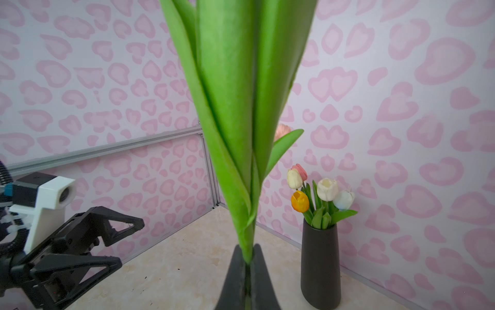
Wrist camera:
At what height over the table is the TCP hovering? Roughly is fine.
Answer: 41 centimeters
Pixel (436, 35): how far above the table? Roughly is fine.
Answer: 55 centimeters
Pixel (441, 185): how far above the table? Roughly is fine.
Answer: 29 centimeters
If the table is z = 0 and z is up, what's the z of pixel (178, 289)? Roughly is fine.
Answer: 0 centimeters
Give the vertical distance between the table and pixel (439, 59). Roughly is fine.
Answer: 51 centimeters
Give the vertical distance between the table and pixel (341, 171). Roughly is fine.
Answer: 28 centimeters
